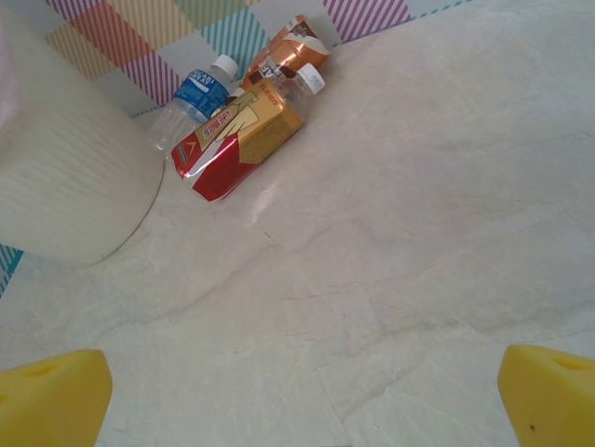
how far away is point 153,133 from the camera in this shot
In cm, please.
roughly 47.7cm
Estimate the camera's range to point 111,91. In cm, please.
roughly 66.0cm
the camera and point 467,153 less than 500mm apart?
yep
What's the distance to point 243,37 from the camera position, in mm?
roughly 516mm
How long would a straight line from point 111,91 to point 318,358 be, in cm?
roughly 58.8cm
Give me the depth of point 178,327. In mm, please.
roughly 398mm
